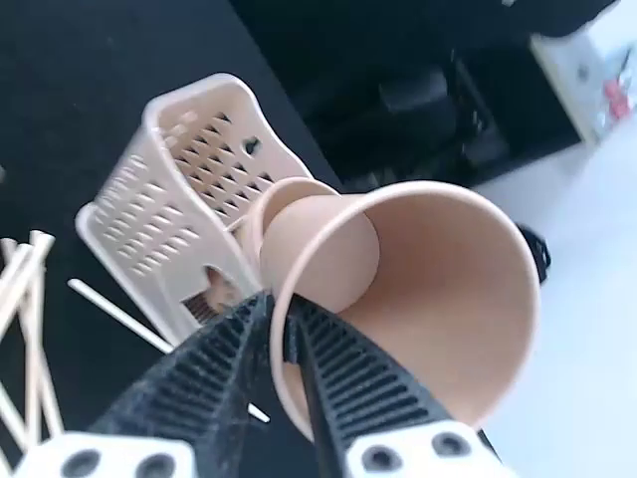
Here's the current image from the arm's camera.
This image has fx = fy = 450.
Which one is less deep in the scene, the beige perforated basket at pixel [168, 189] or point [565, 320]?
From the camera's viewpoint, the closer of the beige perforated basket at pixel [168, 189] and point [565, 320] is the beige perforated basket at pixel [168, 189].
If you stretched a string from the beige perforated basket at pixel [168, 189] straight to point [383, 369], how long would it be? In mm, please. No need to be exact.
A straight line from the beige perforated basket at pixel [168, 189] to point [383, 369] would be 177 millimeters long.
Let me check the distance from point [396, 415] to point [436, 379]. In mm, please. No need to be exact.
The Euclidean distance from point [396, 415] to point [436, 379] measures 83 millimeters.
